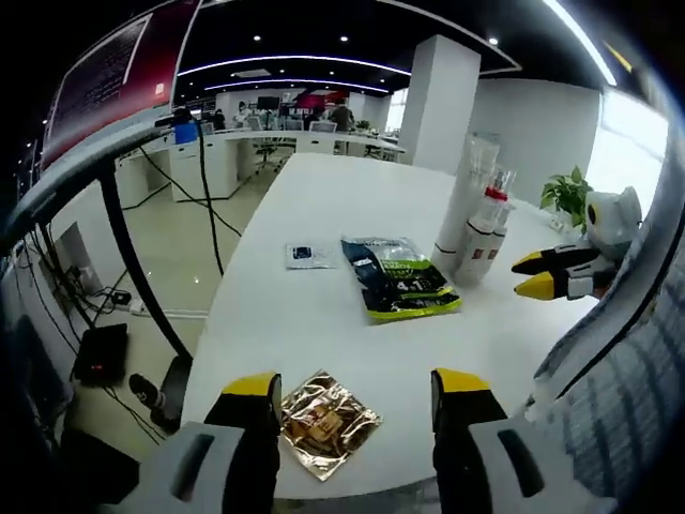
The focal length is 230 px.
Question: Find the distance between pixel (199, 238) and the camera. (in m)
Answer: ~1.485 metres

Question: Give me the difference in range between pixel (407, 116) and pixel (265, 288), the first being farther. (in m)
Answer: ~2.056 metres

Question: How far is the bottles located at (478, 220) located from the white worktop located at (321, 205) in m?
Answer: ~0.293 metres

Question: Camera-wise, the bottles located at (478, 220) or the white worktop located at (321, 205), which is closer?
Answer: the bottles

